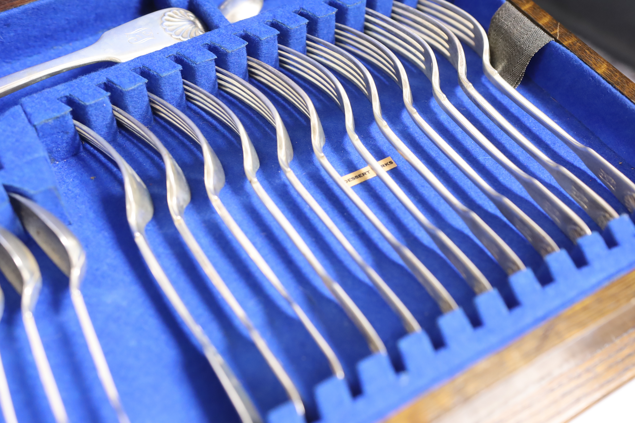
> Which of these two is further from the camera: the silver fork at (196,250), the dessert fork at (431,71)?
The dessert fork.
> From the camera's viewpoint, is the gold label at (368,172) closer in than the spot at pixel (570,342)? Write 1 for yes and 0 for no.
0
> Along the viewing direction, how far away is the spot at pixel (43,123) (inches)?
12.0 inches.
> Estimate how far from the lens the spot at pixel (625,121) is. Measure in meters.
0.323 meters.
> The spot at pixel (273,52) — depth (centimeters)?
35.3 centimeters.
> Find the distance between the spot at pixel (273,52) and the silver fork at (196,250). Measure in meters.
0.122 meters.
